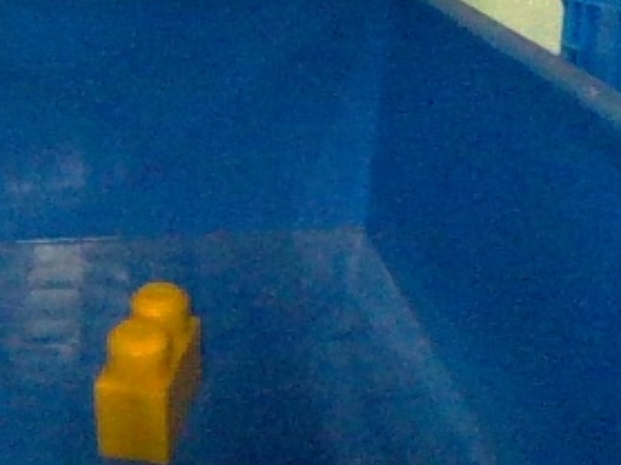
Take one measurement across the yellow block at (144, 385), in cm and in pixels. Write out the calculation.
Actual size ≈ 8.0 cm
Opposite edges: (124, 460), (173, 284)
Size in pixels = √((173 - 124)² + (460 - 284)²) = 183 px
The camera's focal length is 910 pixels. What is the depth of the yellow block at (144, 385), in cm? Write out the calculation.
Distance = focal length · actual size / size in pixels = 910 · 8.0 / 183 = 39.8 cm
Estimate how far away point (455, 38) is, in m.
0.446
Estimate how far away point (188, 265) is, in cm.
55.3
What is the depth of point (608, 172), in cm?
29.9
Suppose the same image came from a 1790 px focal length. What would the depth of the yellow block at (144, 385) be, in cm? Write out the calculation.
Distance = focal length · actual size / size in pixels = 1790 · 8.0 / 183 = 78.3 cm
